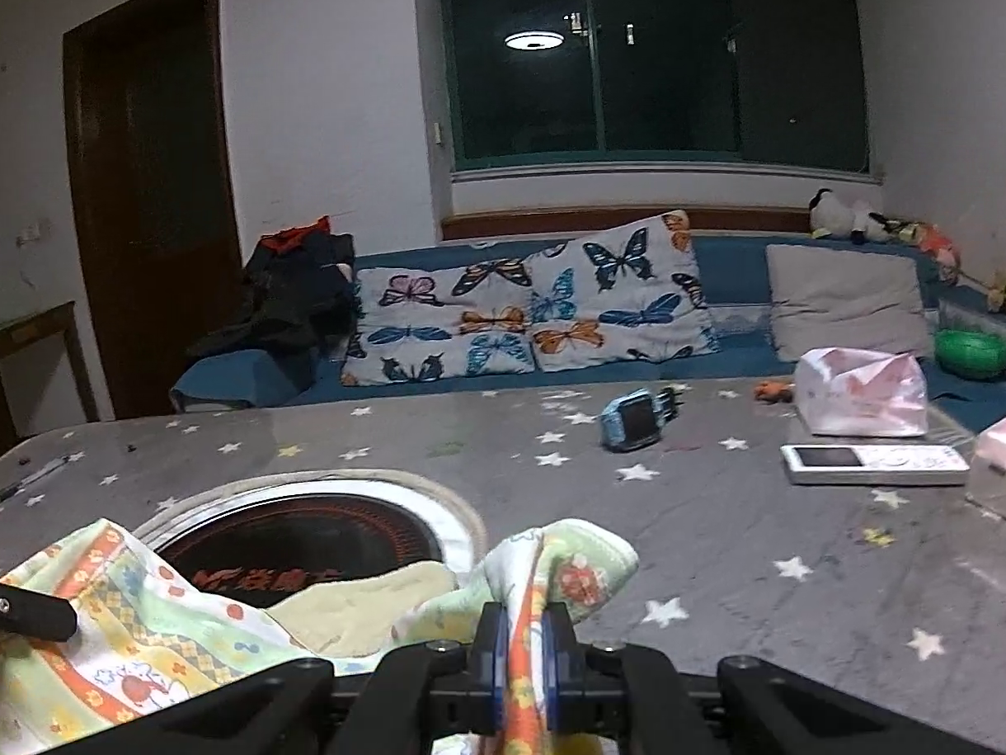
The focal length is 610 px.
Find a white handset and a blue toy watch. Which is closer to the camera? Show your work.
White handset: at (873, 464), depth: about 41.7 cm
Blue toy watch: at (634, 418), depth: about 50.3 cm
Comparison: 41.7 < 50.3
Closer: white handset
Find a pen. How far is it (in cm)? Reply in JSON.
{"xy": [24, 483], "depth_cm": 55.5}
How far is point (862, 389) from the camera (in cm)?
47.3
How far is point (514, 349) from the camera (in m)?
1.878
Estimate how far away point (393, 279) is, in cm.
200.2
